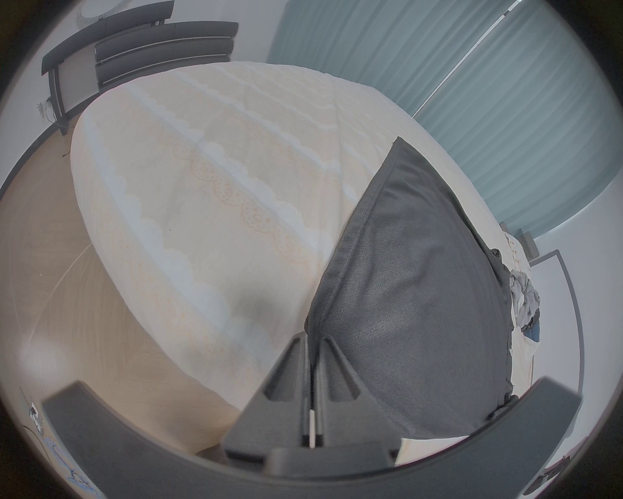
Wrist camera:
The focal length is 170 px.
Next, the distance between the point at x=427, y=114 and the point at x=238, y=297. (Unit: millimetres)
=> ~1727 millimetres
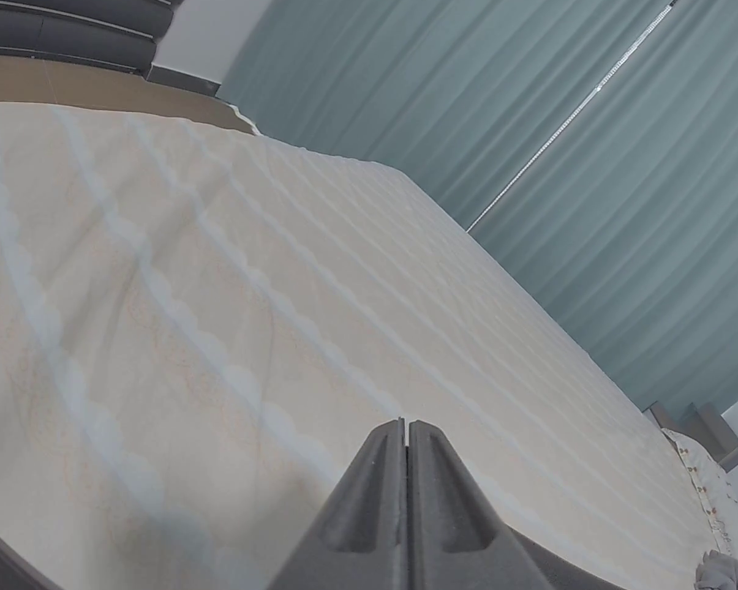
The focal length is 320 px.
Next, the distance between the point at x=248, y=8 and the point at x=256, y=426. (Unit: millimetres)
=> ~2046 millimetres
